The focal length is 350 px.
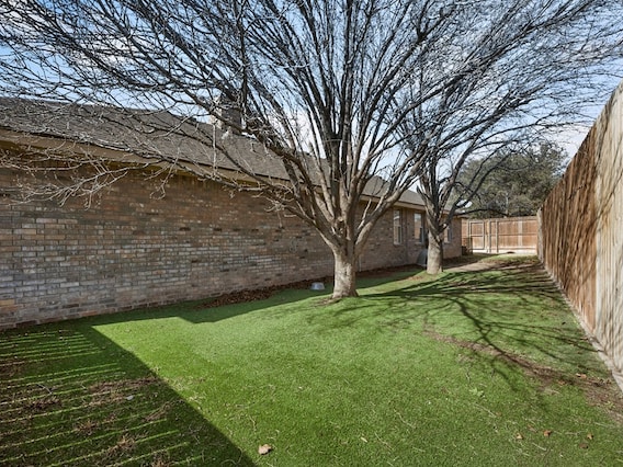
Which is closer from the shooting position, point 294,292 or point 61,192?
point 61,192

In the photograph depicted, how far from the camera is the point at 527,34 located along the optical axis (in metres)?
6.00

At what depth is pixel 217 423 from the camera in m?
2.76

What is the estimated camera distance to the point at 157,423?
9.08 feet

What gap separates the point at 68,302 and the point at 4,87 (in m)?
3.49

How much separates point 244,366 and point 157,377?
885 millimetres

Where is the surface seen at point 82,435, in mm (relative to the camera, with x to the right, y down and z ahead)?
(-1688, 1495, 2609)

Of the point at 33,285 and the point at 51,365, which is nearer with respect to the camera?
the point at 51,365

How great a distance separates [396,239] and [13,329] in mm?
13171

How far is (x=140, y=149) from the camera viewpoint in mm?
5770

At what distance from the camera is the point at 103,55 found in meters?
4.48

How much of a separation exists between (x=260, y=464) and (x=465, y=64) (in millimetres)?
6618

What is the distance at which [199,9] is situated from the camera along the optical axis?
15.5 feet

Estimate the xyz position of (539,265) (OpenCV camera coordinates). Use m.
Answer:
(8.34, 1.19, 12.74)

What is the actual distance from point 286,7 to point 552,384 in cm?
610

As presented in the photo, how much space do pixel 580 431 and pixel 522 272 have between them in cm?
972

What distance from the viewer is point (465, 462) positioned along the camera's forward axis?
226 cm

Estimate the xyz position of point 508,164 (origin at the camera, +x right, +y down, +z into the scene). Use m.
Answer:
(8.50, -2.96, 15.02)

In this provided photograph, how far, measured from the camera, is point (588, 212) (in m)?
5.16

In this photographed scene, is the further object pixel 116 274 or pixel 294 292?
pixel 294 292

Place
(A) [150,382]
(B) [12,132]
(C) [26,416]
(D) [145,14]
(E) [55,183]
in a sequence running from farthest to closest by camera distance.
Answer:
(E) [55,183] > (B) [12,132] > (D) [145,14] > (A) [150,382] > (C) [26,416]

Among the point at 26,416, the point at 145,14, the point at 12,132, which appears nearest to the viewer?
the point at 26,416

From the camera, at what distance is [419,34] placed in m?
5.83
